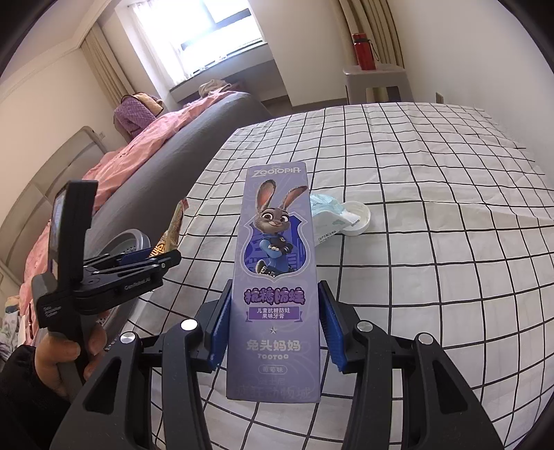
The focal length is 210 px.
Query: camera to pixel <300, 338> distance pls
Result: 0.086m
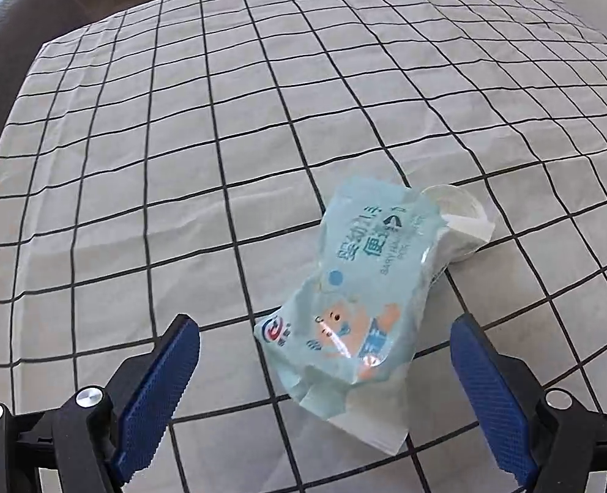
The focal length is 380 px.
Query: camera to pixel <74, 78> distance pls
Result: 0.274m
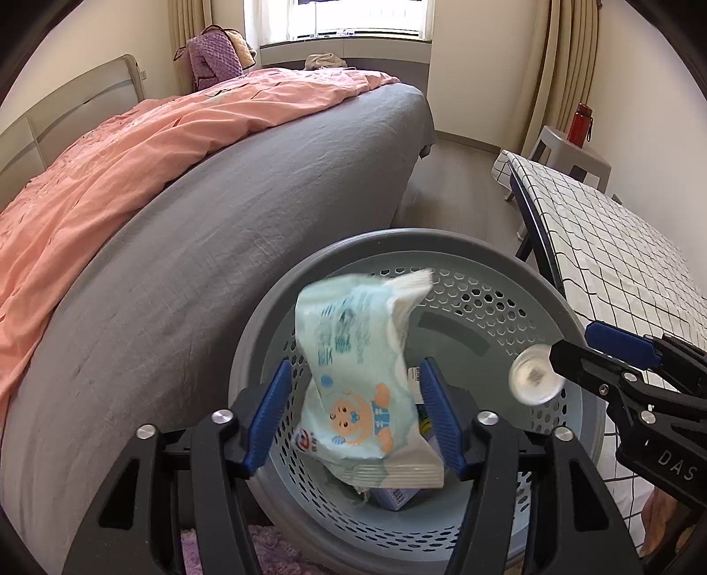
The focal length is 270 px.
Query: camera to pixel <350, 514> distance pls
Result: 0.175m
